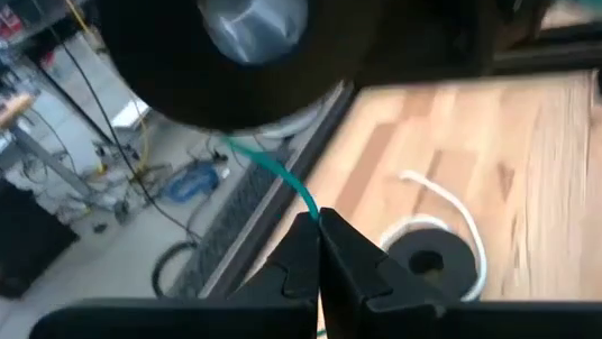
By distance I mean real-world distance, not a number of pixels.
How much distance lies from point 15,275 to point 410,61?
8.095 ft

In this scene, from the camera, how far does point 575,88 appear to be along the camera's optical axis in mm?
386

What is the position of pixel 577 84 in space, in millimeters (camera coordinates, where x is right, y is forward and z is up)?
(287, 388, 88)

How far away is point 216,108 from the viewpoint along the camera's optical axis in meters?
0.091

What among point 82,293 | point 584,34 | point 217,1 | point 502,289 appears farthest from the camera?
point 82,293

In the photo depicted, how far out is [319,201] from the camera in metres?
0.421

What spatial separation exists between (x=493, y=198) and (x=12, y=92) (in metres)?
2.499

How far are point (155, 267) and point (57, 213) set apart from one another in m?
1.098

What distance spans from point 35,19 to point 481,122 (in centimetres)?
246.5

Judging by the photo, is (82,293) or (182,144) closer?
(82,293)

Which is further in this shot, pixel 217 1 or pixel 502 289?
pixel 502 289

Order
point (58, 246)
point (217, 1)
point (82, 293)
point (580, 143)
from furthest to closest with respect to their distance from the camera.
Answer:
point (58, 246) > point (82, 293) > point (580, 143) > point (217, 1)

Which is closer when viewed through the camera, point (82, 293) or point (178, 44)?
point (178, 44)

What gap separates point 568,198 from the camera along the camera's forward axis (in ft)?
1.008

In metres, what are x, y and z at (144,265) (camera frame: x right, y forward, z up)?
(-0.741, 1.679, -0.453)

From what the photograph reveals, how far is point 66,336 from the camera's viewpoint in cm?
3.3

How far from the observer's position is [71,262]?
1.953 m

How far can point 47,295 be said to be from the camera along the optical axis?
5.967ft

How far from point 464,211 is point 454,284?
0.301 ft

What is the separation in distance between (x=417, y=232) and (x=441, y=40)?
20.9 cm

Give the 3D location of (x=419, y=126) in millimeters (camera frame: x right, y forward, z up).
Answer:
(142, 443, 52)

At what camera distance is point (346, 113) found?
0.521 m

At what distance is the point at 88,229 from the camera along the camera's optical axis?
2.128 meters
